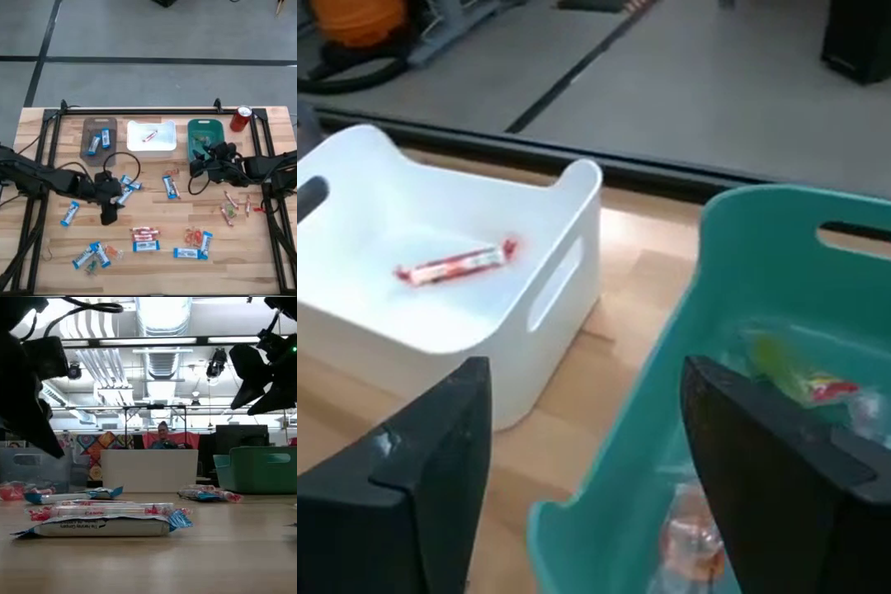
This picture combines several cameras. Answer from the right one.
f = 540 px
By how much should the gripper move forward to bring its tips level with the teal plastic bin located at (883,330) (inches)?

6 in ahead.

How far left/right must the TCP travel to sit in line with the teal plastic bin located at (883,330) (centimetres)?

Something like 15 cm to the right.

